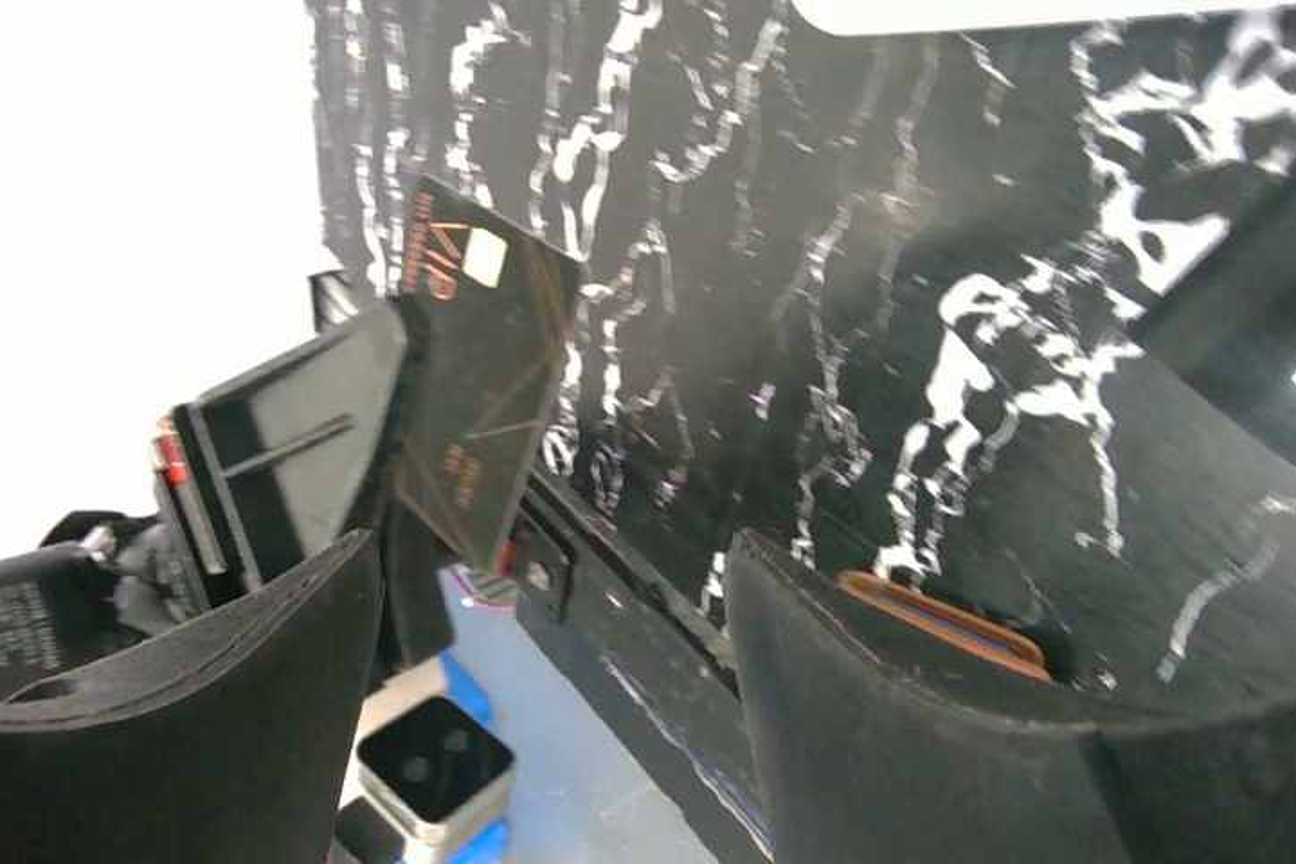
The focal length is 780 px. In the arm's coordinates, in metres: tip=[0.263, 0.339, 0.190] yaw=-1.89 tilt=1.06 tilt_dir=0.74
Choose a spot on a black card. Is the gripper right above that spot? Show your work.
Black card: pixel (494, 283)
Going straight down, the gripper lands at: (1024, 371)
Error right in the image ≈ -0.044 m
Error up in the image ≈ 0.038 m
Image right, in the arm's axes = (cos(yaw), sin(yaw)) = (cos(-1.89), sin(-1.89)) = (-0.314, -0.949)
Image up, in the arm's axes = (-sin(yaw), cos(yaw)) = (0.949, -0.314)
Move = error right * image right + error up * image up = -0.044 * (-0.314, -0.949) + 0.038 * (0.949, -0.314) = (0.050, 0.030) m
Goal = tip + move = (0.263, 0.339) + (0.050, 0.030) = (0.313, 0.369) m
Distance to move = sqrt(0.050^2 + 0.030^2) = 0.058 m
Lined up (within 0.02 m)? 0.058 >= 0.02, so no
